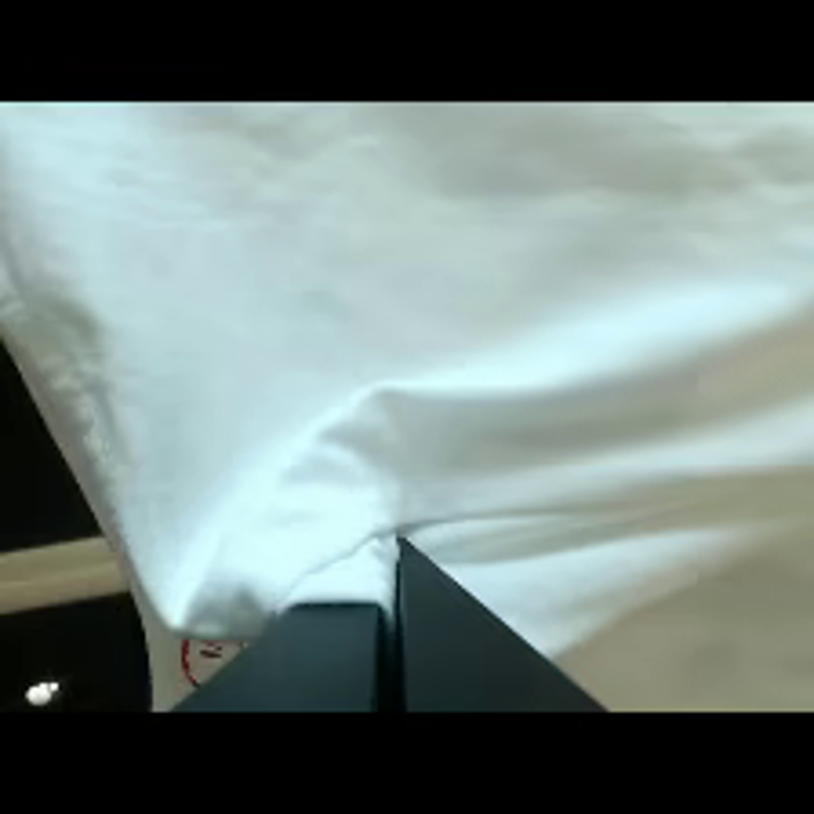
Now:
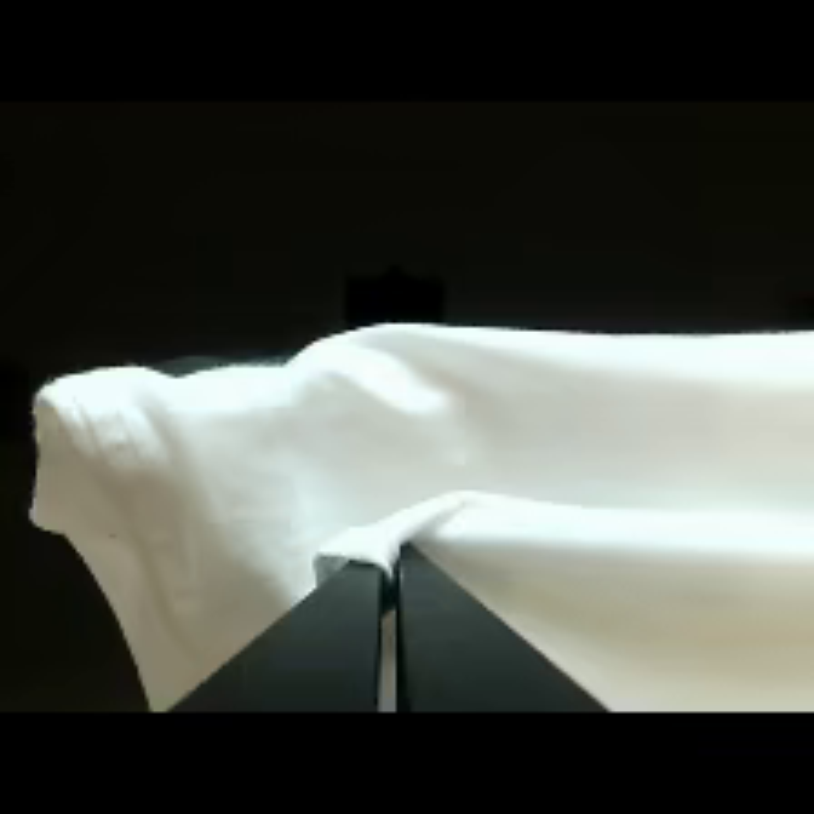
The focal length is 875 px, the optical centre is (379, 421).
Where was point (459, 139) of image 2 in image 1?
out of view
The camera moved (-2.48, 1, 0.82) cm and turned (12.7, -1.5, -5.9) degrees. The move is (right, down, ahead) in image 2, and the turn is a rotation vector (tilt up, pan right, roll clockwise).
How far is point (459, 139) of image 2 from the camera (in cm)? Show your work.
Same point in image 1: out of view, so can't triangulate
Depth by eye ≈ 18.9 cm
